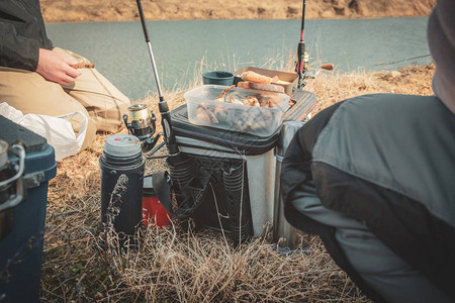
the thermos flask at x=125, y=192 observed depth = 34.8 inches
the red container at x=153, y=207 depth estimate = 40.2 inches
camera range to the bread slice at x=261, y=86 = 39.0 inches
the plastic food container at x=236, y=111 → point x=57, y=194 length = 26.8 inches
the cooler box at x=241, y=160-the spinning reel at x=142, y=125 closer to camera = the cooler box
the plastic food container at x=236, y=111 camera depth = 34.3 inches
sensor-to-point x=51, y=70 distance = 51.4 inches
